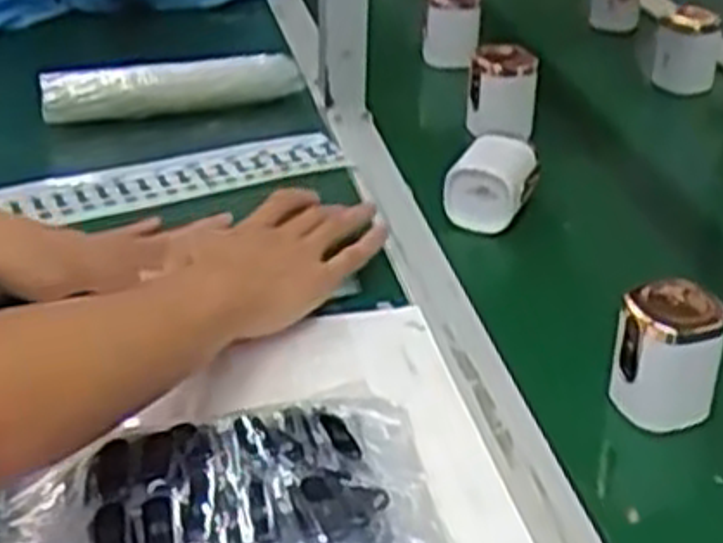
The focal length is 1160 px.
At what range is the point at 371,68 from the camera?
1.036 meters

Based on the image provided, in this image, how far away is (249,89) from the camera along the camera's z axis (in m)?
1.064

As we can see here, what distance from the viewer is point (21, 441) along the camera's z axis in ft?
1.633

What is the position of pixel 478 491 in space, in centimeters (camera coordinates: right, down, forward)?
(6.2, 11.6, 60.9)

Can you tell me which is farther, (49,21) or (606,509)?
(49,21)

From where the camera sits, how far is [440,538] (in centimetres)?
56.4

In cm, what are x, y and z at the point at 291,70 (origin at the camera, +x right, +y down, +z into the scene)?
(-6.4, -18.5, 106.3)

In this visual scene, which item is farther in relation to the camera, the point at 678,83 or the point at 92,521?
the point at 678,83

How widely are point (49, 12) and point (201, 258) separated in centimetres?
67.3

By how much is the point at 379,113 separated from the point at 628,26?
392 millimetres

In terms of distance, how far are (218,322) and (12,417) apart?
202mm

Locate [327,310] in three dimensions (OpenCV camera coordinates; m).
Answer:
(-0.022, 0.025, 0.761)

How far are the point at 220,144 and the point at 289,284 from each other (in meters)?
0.284

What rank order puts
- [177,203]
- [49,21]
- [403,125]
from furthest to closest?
[49,21] → [403,125] → [177,203]

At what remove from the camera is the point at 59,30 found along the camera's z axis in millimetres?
1294

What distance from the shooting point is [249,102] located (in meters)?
1.063

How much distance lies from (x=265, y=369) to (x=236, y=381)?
0.021 metres

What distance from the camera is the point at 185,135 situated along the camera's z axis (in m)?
1.003

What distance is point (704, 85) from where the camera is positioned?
1.149 metres

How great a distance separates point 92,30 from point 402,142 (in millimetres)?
433

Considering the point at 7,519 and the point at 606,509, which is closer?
the point at 7,519

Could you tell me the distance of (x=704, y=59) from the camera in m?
1.129

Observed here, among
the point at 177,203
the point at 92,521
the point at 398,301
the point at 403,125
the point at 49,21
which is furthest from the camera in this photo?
the point at 49,21
